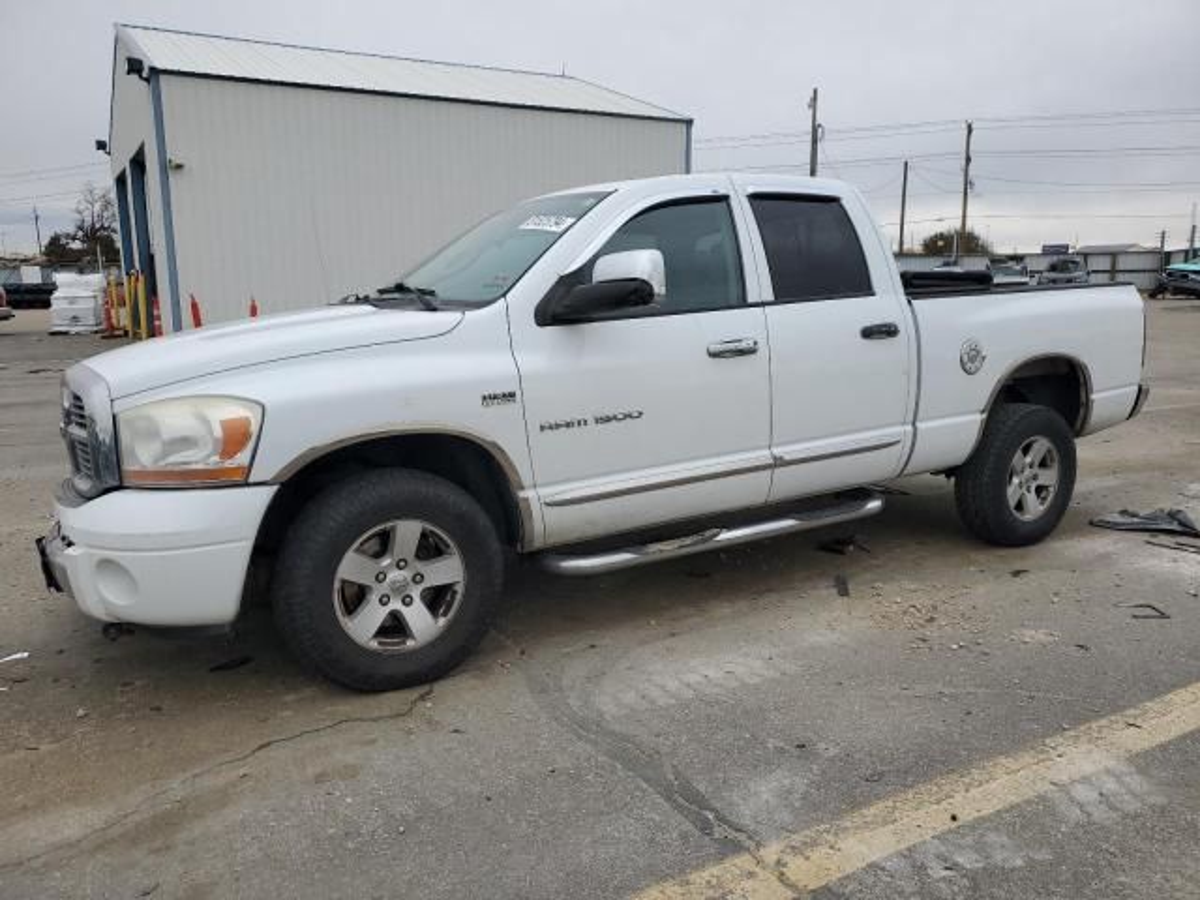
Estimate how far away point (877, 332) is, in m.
4.68
